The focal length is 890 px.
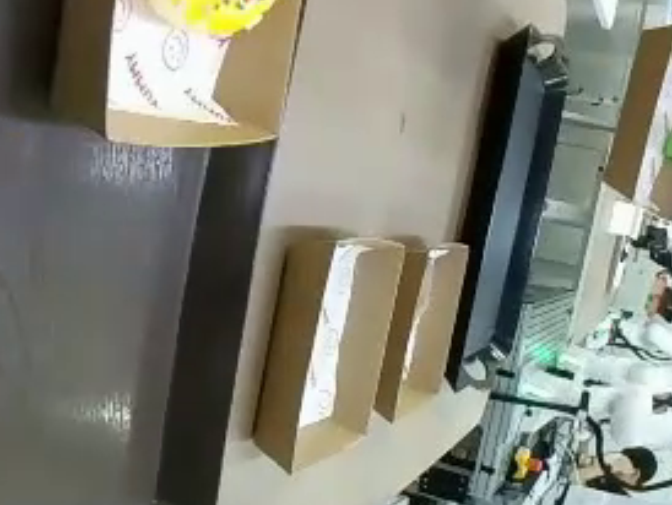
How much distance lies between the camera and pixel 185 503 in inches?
16.90

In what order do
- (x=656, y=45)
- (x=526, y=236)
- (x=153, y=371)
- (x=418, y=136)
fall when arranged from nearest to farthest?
(x=153, y=371) < (x=656, y=45) < (x=418, y=136) < (x=526, y=236)

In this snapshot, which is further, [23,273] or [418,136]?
[418,136]

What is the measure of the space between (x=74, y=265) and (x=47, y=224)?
0.025m

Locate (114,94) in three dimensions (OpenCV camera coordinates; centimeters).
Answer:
(-8.3, -6.0, 32.4)

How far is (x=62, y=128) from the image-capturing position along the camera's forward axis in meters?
0.316

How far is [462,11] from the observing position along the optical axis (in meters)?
0.726

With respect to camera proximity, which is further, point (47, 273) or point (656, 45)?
point (656, 45)

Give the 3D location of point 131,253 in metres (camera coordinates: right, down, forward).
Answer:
(-0.088, -0.001, 0.373)

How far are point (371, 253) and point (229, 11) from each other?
12.70 inches

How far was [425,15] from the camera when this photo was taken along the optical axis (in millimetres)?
651

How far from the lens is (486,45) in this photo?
0.821m

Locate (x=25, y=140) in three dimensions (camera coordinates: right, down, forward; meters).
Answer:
(-0.109, -0.041, 0.299)

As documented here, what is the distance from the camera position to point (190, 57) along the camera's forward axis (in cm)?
37.4

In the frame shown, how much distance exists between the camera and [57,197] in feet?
1.055

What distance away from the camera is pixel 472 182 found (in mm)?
876

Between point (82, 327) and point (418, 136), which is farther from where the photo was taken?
point (418, 136)

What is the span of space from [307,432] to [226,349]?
190mm

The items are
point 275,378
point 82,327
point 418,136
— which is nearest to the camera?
point 82,327

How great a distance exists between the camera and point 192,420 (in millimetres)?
425

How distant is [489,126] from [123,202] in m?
0.575

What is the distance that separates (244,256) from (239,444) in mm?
145

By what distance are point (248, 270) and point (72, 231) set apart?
107 mm
